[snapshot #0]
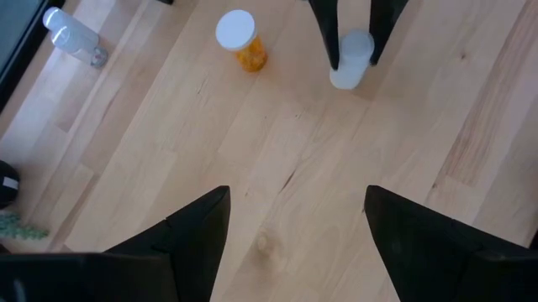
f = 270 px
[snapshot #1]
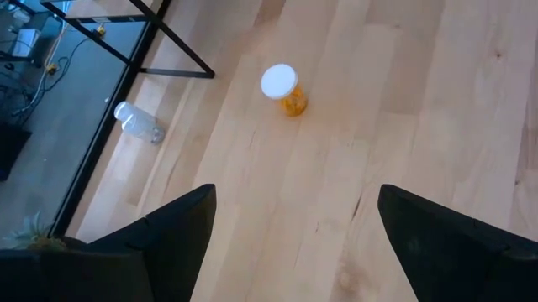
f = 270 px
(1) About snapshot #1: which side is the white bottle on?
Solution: left
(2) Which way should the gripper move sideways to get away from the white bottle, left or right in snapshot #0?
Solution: right
